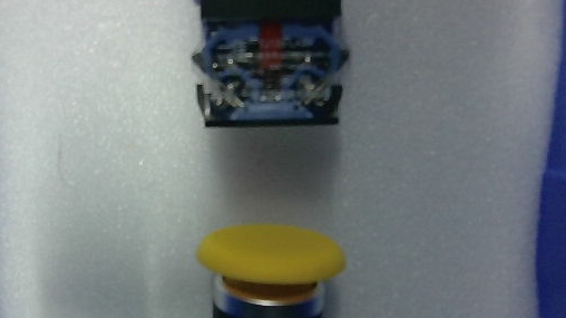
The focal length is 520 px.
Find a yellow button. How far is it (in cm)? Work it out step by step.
Position in the image: (273, 254)
Endpoints: (197, 254), (342, 254)
Size in the image = 342 - 197 = 145 px
Actual size ≈ 4.2 cm
Depth = focal length * actual size / size in the image = 520 * 4.2 / 145 = 15.1 cm
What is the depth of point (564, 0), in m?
0.148
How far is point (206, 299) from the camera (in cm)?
16.3
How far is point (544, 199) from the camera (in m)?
0.156
